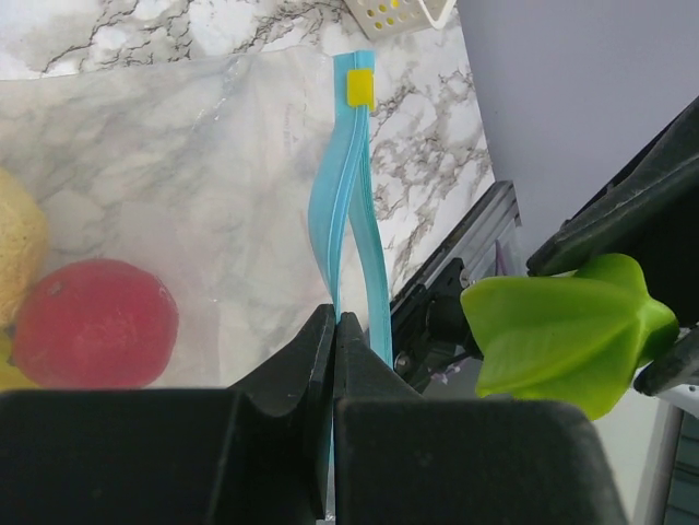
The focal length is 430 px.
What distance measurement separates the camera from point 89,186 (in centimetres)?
28.0

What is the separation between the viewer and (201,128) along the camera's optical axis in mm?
334

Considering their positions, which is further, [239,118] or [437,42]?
[437,42]

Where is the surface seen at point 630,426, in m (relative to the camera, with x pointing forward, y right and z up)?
(2.424, 1.596, -0.906)

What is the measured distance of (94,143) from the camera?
280mm

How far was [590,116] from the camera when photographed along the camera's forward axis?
0.605 metres

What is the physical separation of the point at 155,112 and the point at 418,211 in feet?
1.129

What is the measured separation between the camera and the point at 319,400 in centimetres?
8.1

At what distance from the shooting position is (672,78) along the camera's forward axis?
52.6cm

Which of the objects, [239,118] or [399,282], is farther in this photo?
[399,282]

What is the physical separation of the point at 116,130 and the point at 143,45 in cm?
6.5

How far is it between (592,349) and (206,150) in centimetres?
30.9

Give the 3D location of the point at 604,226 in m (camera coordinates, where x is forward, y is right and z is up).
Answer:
(0.127, 0.075, 0.012)

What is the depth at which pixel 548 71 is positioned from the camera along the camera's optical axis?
598 mm

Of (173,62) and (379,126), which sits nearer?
(173,62)

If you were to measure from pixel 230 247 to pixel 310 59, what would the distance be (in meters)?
0.199

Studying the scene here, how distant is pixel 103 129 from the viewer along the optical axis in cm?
28.4

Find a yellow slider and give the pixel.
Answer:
(360, 88)
